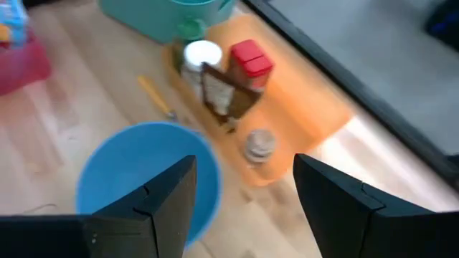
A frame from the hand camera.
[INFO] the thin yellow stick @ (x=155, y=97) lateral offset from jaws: 5 in left
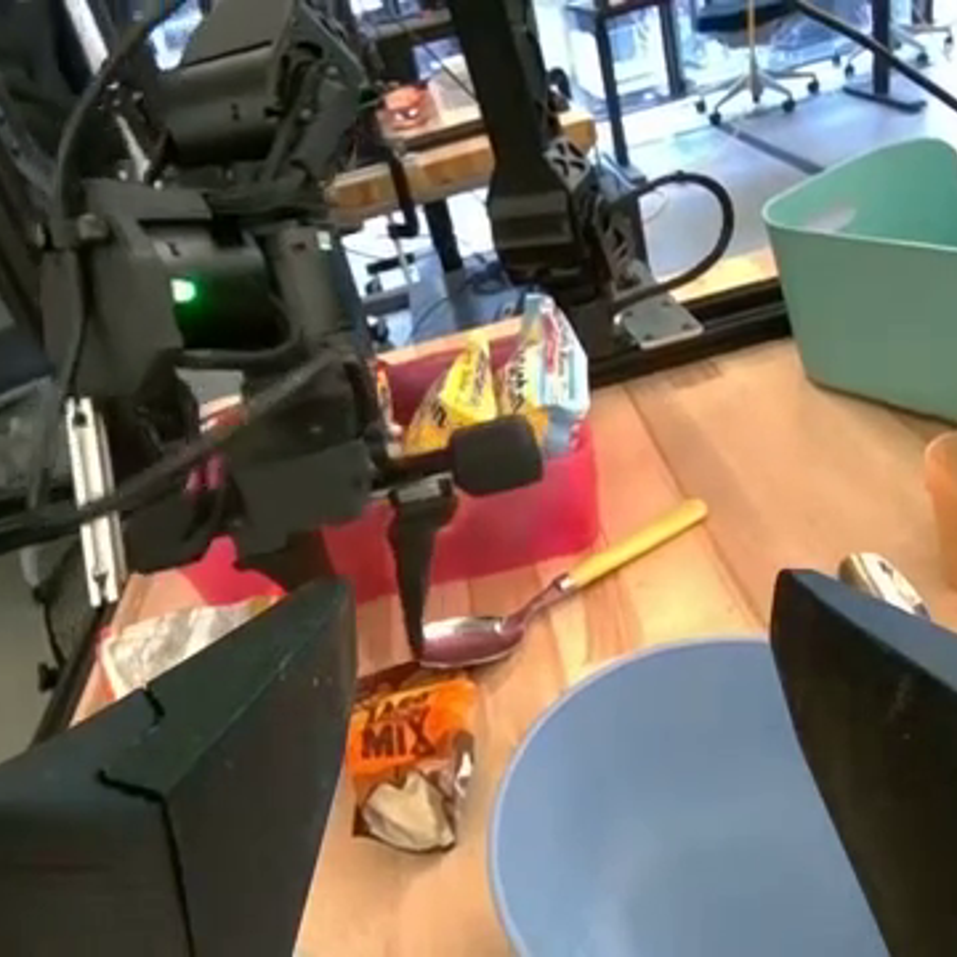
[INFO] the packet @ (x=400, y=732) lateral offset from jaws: 2 in left
